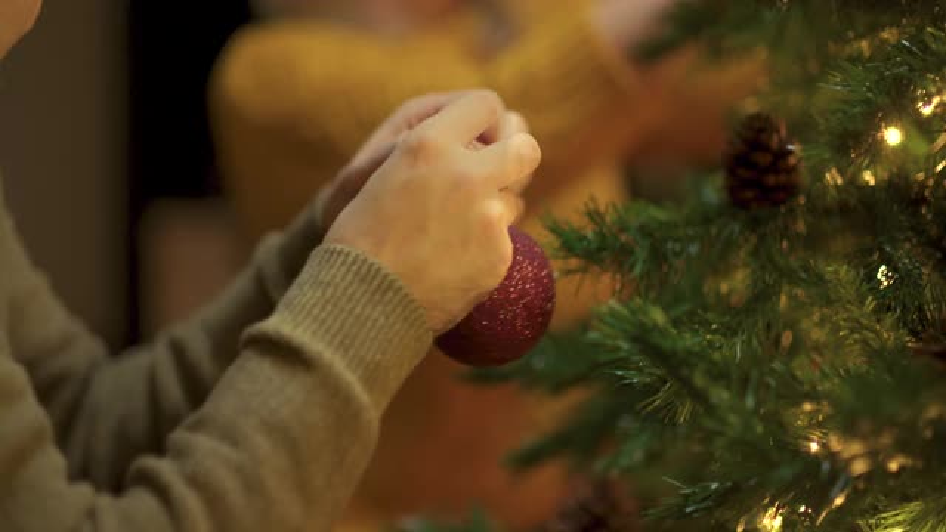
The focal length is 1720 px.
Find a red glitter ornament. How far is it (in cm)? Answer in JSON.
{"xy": [507, 312], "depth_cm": 91.3}
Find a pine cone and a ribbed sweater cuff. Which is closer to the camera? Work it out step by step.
Pine cone: at (761, 164), depth ≈ 99.5 cm
Ribbed sweater cuff: at (352, 321), depth ≈ 89.6 cm
Compare the depths: 89.6 < 99.5
Closer: ribbed sweater cuff
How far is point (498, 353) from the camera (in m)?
0.923
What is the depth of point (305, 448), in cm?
89.8
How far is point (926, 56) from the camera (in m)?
0.883
